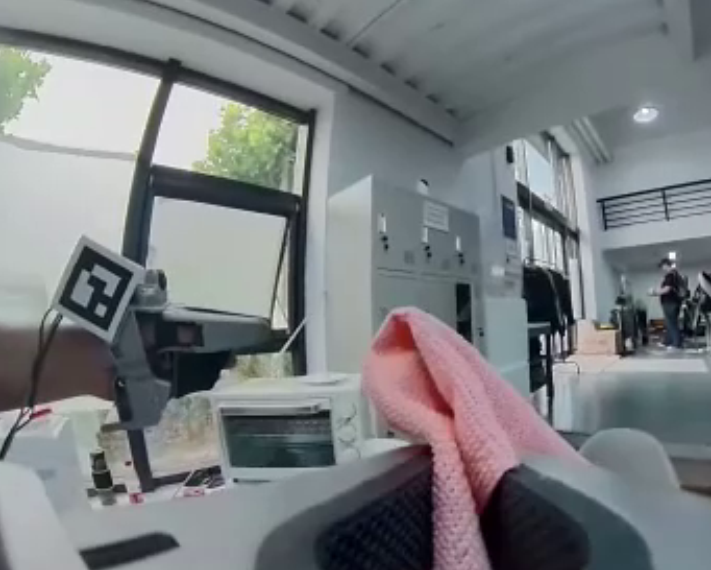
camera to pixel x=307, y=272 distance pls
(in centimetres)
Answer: 193.6 cm
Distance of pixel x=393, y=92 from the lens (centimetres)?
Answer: 202.2 cm
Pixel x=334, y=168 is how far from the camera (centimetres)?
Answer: 184.7 cm
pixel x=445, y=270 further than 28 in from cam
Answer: yes
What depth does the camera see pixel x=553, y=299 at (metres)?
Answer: 2.925 m
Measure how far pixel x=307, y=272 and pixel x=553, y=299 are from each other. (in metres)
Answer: 2.599 m
